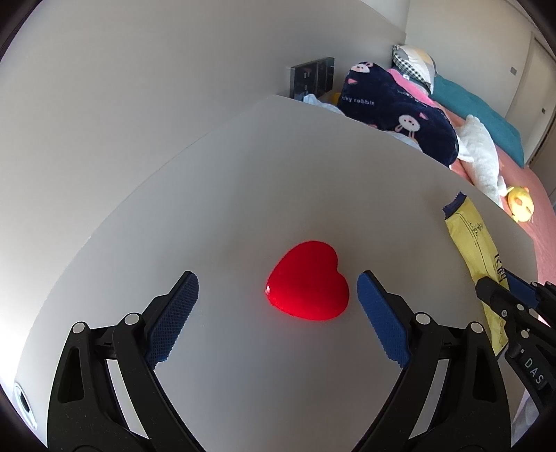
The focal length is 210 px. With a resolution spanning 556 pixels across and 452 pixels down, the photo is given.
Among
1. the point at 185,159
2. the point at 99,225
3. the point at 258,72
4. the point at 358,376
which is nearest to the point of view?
the point at 358,376

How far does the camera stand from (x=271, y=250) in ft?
0.471

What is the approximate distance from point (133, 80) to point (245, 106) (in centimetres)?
16.0

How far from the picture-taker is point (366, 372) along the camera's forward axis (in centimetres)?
9.8

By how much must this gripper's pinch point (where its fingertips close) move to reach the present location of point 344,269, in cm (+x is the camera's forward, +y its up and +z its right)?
(0.5, 0.3, 4.4)

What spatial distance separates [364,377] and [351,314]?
43 mm

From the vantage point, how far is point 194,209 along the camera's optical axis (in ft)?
0.527

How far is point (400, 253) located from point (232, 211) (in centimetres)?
13.3

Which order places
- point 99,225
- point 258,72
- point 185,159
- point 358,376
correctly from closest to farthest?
point 358,376, point 99,225, point 185,159, point 258,72

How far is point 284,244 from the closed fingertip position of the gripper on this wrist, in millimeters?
25

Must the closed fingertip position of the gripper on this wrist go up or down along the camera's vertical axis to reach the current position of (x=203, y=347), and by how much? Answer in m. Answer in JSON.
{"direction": "down", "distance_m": 0.039}

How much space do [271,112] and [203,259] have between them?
20.3 centimetres

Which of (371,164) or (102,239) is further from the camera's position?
(371,164)

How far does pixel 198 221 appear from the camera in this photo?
15.5cm

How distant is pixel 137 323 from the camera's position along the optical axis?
0.207ft

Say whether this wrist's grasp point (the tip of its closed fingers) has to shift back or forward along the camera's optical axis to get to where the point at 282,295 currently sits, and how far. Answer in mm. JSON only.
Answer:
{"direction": "back", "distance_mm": 23}

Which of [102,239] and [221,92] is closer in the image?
[102,239]

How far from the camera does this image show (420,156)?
8.51 inches

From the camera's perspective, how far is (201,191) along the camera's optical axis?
0.171 meters

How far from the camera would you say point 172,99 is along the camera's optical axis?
0.520 ft

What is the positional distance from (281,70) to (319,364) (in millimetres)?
352

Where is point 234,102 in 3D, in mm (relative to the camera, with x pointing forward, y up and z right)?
(231, 146, -55)

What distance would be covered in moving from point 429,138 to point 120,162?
47.8 cm

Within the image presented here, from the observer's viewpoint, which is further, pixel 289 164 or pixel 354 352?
pixel 289 164

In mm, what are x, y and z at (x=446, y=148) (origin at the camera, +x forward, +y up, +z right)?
(313, 145, 335)

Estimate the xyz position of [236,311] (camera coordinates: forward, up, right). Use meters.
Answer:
(0.120, -0.054, -0.025)

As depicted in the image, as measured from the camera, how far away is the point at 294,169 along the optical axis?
0.189 m
